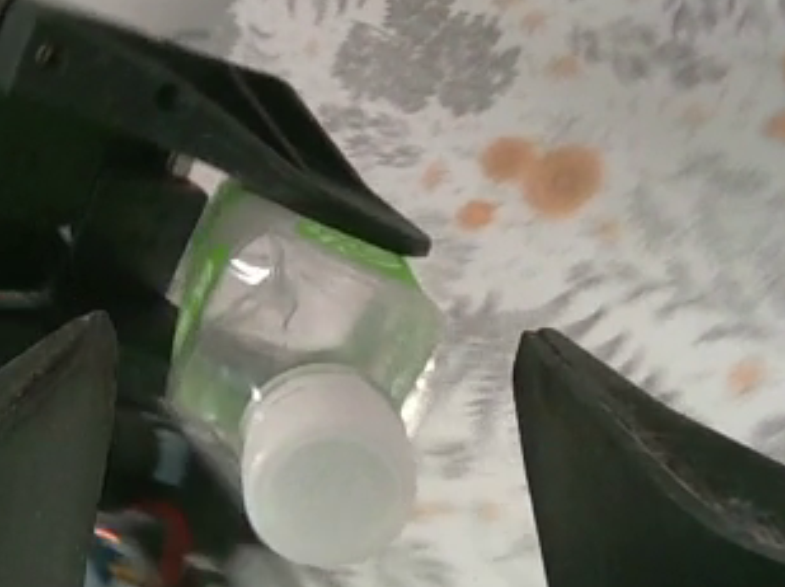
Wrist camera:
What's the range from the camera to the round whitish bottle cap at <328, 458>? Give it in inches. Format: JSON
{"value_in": 7.2}
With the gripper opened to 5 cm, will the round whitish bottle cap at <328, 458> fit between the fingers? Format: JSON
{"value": true}
